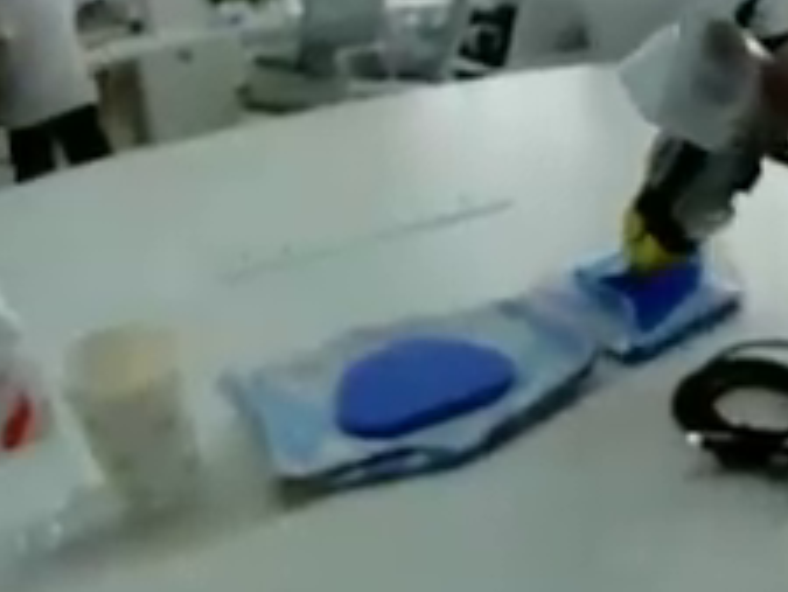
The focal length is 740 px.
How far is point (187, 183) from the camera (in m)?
0.896
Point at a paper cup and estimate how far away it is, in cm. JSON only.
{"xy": [127, 373], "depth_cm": 33.9}
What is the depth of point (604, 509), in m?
0.341
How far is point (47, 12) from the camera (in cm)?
228.4
